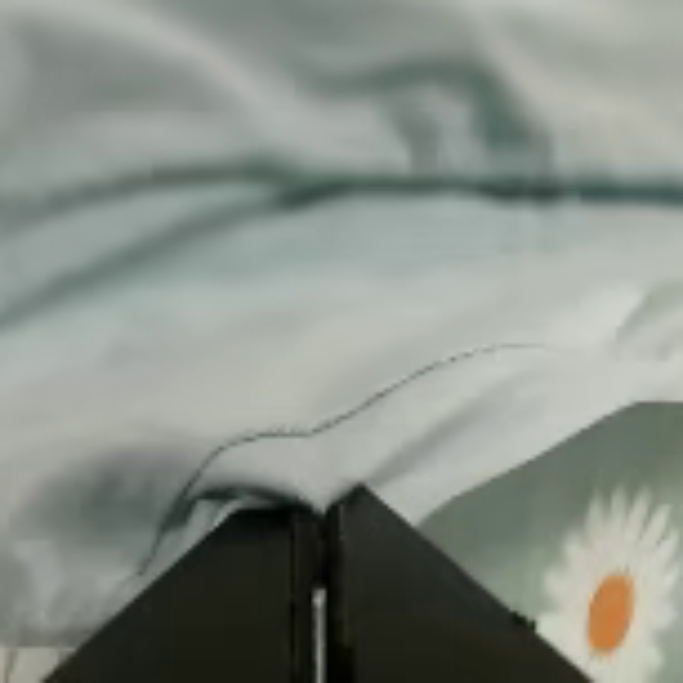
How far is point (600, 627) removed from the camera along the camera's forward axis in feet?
1.666

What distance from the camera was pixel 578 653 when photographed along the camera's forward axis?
49.8 centimetres

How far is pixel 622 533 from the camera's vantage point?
1.693 feet

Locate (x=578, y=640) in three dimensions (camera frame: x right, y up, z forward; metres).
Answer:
(0.109, -0.139, 0.497)

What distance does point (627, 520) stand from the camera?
0.517 meters

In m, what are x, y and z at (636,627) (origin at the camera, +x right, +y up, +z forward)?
(0.145, -0.141, 0.528)

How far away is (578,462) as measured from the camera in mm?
488

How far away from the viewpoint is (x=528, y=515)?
46.8 centimetres

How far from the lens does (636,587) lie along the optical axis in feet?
1.727

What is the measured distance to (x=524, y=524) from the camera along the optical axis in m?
0.466

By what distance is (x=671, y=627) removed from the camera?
1.803ft

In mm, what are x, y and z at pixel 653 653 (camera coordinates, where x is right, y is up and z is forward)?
(157, -158, 541)
